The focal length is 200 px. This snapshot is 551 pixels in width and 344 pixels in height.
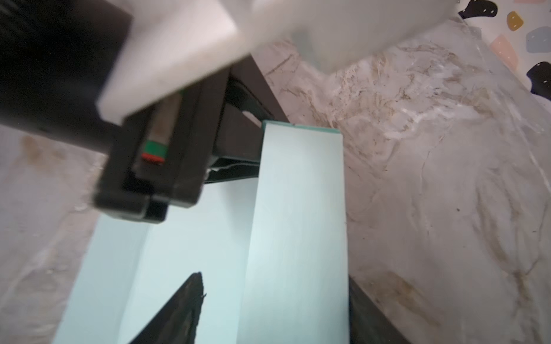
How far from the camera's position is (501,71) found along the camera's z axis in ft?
0.993

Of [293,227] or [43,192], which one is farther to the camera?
[43,192]

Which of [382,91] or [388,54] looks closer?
[382,91]

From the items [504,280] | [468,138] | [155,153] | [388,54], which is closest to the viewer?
[155,153]

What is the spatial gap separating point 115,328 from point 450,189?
1.106 ft

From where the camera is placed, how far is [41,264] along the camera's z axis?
0.512ft

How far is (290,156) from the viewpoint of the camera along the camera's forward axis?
91 millimetres

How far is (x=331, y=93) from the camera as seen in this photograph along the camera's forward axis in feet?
0.818

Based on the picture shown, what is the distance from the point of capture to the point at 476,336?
18.1 cm

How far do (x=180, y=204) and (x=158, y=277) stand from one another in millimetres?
138

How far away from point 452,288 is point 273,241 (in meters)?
0.213

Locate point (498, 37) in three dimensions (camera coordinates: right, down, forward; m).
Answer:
(0.361, -0.204, 0.334)

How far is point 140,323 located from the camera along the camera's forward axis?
0.153 m

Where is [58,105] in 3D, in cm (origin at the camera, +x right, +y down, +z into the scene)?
(-7.0, -2.0, 6.1)

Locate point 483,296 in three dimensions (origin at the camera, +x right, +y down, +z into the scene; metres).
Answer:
(0.192, 0.108, 0.193)

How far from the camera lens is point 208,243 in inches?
6.92

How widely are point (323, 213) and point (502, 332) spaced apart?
0.238 m

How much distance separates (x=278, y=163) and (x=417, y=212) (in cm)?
19.5

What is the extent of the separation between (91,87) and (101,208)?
0.037m

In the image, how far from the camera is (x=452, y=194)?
8.84 inches

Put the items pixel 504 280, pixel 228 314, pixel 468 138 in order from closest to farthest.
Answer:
pixel 228 314 → pixel 504 280 → pixel 468 138

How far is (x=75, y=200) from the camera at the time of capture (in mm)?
174

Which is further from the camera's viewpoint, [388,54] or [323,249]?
[388,54]
